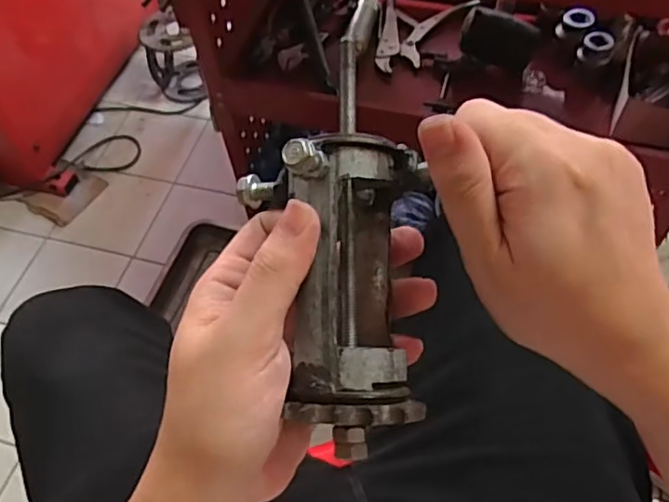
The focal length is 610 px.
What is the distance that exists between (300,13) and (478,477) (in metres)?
0.757

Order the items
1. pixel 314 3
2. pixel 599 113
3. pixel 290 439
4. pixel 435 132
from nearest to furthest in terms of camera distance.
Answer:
pixel 435 132, pixel 290 439, pixel 599 113, pixel 314 3

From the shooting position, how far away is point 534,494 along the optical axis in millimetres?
406

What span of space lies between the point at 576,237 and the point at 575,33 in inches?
29.54

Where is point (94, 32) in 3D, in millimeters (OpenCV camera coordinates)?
(-552, -501, 1410)

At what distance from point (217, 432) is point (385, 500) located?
25.0 centimetres

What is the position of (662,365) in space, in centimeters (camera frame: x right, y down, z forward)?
(12.4, 4.4, 22.8)

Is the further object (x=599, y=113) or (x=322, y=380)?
(x=599, y=113)

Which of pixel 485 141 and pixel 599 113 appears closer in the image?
pixel 485 141

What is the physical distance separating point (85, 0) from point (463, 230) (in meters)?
1.416

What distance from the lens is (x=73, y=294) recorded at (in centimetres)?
55.3

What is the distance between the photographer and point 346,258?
0.248 meters

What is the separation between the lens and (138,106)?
1.398m

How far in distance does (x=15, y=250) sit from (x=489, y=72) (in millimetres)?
941

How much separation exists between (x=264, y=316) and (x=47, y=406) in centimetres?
35.7

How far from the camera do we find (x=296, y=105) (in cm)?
90.6

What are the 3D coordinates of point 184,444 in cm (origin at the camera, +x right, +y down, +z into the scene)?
(-5.3, 6.8, 20.9)

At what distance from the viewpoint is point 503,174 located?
0.704 ft

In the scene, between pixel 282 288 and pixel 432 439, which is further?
pixel 432 439

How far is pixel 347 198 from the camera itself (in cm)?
25.0

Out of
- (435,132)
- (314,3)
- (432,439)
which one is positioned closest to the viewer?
(435,132)

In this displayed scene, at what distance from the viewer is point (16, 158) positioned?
124.3 cm

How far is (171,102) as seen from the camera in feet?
4.555
